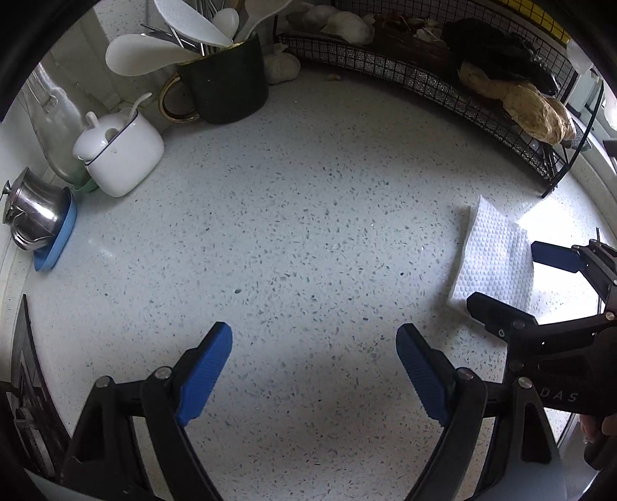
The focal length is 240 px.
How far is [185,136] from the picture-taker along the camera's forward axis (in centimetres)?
21.2

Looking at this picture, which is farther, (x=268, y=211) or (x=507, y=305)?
(x=268, y=211)

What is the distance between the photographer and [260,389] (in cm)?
12.3

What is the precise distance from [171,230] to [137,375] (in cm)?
12.0

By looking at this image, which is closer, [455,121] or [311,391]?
[311,391]

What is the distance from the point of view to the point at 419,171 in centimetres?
17.1

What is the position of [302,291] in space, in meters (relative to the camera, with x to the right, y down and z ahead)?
(-0.006, 0.019, 0.143)

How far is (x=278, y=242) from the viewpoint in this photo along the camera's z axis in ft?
0.511

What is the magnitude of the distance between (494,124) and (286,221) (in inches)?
8.96

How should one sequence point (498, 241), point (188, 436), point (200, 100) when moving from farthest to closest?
point (200, 100)
point (498, 241)
point (188, 436)

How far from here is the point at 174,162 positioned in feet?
0.645

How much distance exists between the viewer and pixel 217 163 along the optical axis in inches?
7.39

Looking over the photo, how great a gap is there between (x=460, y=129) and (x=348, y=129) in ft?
0.427

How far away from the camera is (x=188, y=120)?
0.671 feet

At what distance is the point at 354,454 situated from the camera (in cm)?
10.4

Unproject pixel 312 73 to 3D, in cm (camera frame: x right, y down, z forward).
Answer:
(0.0, -24.5, 24.0)

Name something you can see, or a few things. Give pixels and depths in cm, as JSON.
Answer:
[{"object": "paper towel", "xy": [494, 262], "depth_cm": 13.3}]

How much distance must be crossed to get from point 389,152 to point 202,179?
164 millimetres
